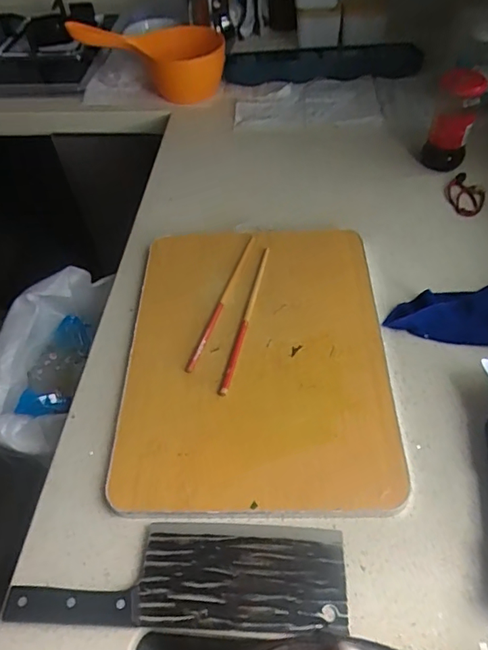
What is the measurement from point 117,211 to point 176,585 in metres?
1.109

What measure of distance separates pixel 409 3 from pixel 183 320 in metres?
0.952

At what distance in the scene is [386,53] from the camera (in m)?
1.125

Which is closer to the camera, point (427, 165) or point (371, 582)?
point (371, 582)

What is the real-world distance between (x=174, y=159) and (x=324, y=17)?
1.756 ft

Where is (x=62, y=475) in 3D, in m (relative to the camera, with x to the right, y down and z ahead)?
(-0.189, 0.157, 0.526)

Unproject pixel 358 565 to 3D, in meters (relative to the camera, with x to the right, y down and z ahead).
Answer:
(0.104, 0.219, 0.459)

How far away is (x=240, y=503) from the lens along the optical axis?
0.488 m

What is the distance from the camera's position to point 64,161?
1.183 metres

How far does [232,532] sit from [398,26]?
1.147 meters

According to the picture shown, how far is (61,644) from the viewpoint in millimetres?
430

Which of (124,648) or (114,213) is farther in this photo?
(114,213)

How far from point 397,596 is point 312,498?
10.8 centimetres

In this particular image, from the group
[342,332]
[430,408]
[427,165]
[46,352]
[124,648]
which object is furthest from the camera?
[427,165]

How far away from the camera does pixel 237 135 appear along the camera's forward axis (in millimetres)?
953

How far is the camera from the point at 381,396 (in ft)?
1.838

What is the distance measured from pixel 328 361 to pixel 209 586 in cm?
26.9

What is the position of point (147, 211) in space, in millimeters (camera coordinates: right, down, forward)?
(-154, -180, 801)

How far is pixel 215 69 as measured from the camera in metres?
1.038

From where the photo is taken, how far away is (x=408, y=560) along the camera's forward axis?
461 millimetres

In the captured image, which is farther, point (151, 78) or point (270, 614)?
point (151, 78)

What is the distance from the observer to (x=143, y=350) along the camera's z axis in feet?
2.010

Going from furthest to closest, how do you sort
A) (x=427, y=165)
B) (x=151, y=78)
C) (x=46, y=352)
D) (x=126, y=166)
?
(x=126, y=166) → (x=151, y=78) → (x=427, y=165) → (x=46, y=352)
